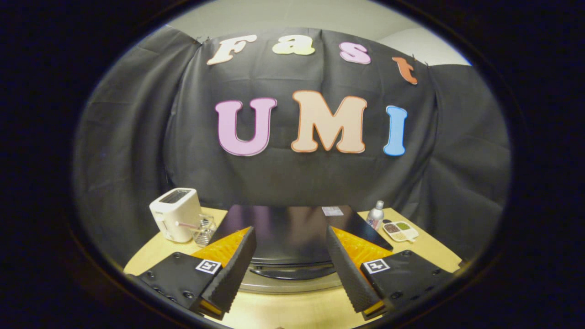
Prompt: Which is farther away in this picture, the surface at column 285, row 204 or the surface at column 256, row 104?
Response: surface at column 285, row 204

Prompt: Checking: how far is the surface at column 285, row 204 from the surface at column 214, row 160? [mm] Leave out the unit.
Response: 447

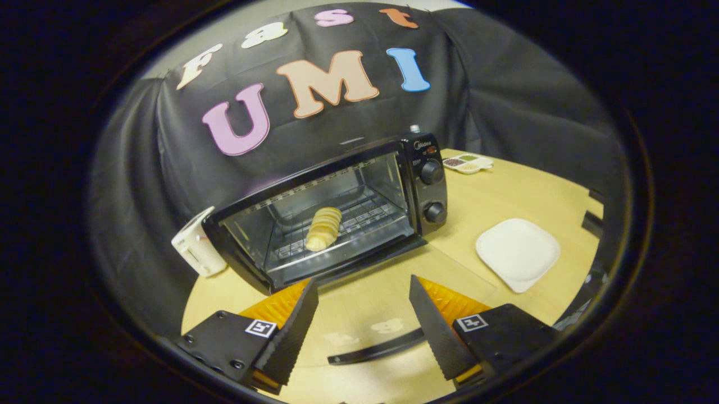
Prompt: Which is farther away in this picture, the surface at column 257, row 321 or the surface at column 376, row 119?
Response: surface at column 376, row 119

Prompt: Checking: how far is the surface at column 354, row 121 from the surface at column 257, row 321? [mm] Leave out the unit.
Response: 758

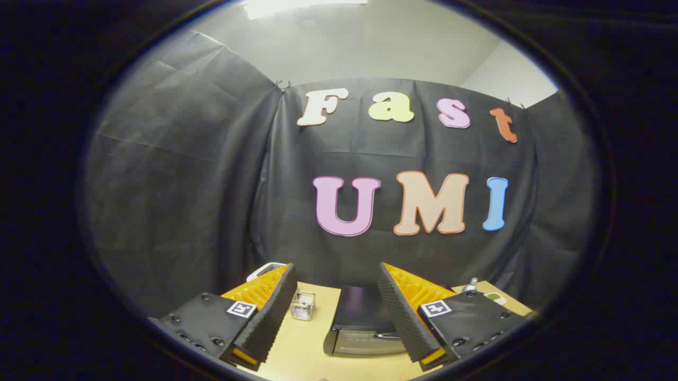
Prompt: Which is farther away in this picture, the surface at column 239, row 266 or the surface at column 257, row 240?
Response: surface at column 257, row 240

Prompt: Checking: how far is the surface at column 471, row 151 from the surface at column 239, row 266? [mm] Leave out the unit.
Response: 1375

